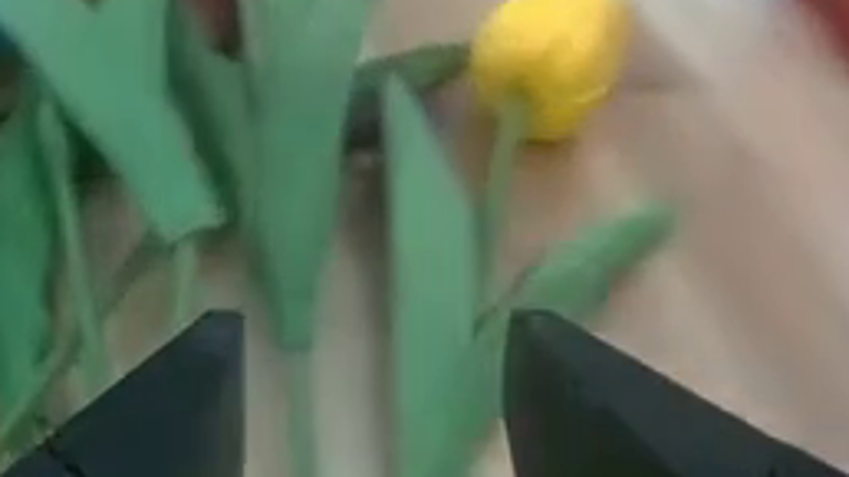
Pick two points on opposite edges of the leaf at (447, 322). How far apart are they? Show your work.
True size ~ 1.7 cm
Endpoints: (394, 324), (477, 322)
Apparent size = sqrt((477 - 394)**2 + (324 - 322)**2) = 83 px
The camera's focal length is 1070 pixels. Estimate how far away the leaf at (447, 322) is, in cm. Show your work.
Distance = focal length * true size / apparent size = 1070 * 1.7 / 83 = 21.9 cm
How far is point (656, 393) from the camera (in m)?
0.084
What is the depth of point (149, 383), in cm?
8.6
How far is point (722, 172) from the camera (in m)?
0.258
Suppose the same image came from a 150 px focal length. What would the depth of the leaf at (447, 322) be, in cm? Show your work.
Distance = focal length * true size / apparent size = 150 * 1.7 / 83 = 3.1 cm
